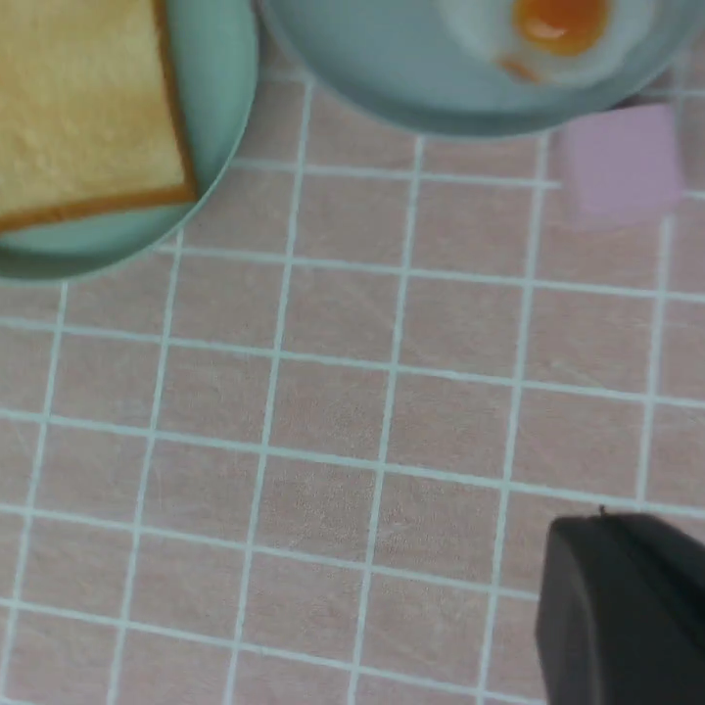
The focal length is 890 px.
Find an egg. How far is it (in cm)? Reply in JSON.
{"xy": [561, 42], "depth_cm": 34.4}
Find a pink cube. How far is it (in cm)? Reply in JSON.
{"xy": [622, 158], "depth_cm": 31.5}
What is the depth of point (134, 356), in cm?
37.7
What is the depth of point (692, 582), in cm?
9.3
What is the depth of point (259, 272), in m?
0.370
